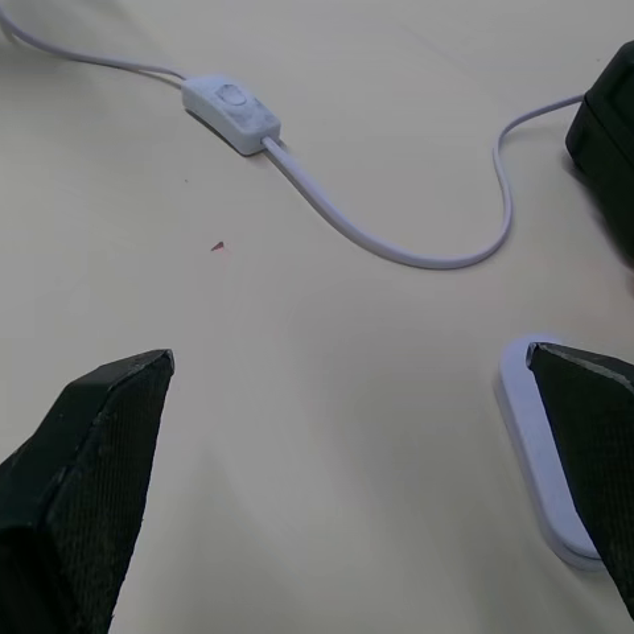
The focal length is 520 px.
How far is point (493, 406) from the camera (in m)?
0.186
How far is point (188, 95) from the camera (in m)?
0.272
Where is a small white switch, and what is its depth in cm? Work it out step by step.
Location: (218, 99)
Edges: (214, 130), (246, 90)
Size in pixels = sqrt((246 - 214)**2 + (130 - 90)**2) = 51 px
Physical size ~ 2.7 cm
Depth = focal length * physical size / size in pixels = 520 * 2.7 / 51 = 27.5 cm
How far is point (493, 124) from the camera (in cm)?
31.1
